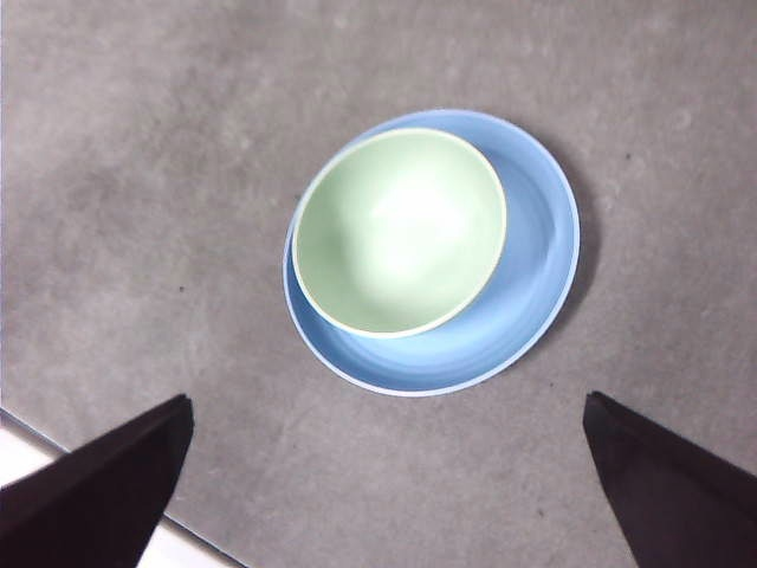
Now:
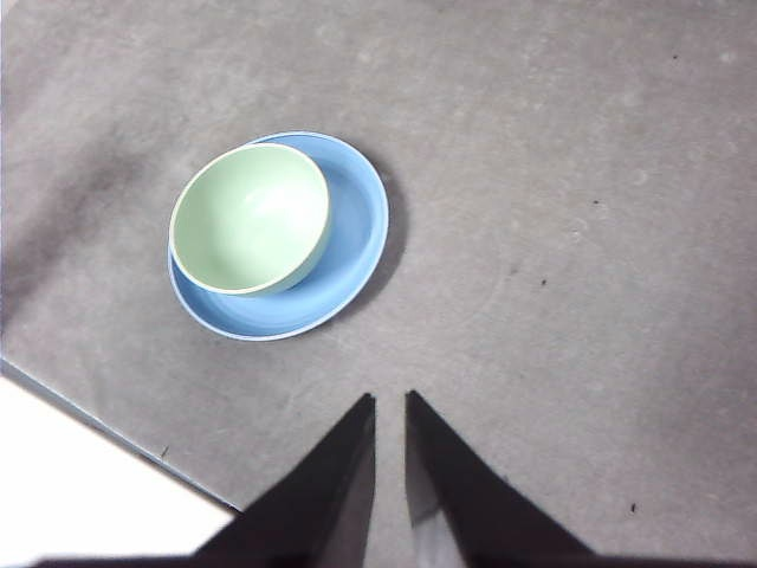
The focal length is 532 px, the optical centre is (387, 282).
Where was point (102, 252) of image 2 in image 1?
[81, 280]
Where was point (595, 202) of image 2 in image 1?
[627, 156]
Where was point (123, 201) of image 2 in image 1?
[99, 221]
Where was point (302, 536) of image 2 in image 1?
on the gripper
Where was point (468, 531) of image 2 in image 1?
on the gripper
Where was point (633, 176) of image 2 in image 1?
[673, 116]
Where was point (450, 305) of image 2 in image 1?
hidden
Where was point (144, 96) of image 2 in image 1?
[112, 102]
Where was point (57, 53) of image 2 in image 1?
[27, 70]
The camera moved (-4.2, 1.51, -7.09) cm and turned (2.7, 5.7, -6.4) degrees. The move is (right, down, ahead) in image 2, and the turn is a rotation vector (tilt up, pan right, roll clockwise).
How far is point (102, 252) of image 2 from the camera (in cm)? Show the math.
Match in image 1: (81, 280)
Lens distortion: small
Corrected for the turn = (81, 280) rotated by (-2.7, -5.7, 6.4) degrees = (7, 266)
Disparity in x = 7 - 102 = -95 px
Pixels from centre = 7 - 387 = -380 px
Depth = (focal length * move right - pixels from centre * move ahead) / disparity = (532 * (-4.2) - (-380) * (-7.09)) / (-95) = (-2234.4 - 2694.2) / (-95) = -4928.6 / (-95) = 51.9 cm
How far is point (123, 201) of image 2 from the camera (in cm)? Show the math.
Match in image 1: (99, 221)
Lens distortion: small
Corrected for the turn = (99, 221) rotated by (-2.7, -5.7, 6.4) degrees = (36, 207)
Disparity in x = 36 - 123 = -87 px
Pixels from centre = 36 - 387 = -351 px
Depth = (focal length * move right - pixels from centre * move ahead) / disparity = (532 * (-4.2) - (-351) * (-7.09)) / (-87) = (-2234.4 - 2488.59) / (-87) = -4722.99 / (-87) = 54.3 cm
